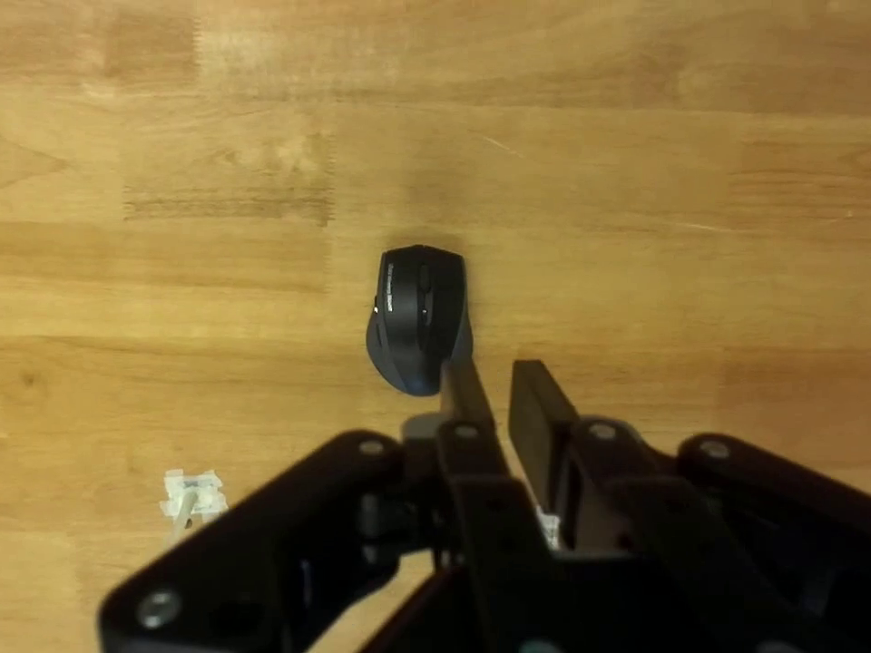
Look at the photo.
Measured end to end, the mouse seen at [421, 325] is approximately 10.2 centimetres.
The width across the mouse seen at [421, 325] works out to 6.5 centimetres.
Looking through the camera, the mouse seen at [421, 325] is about 41.8 centimetres away.
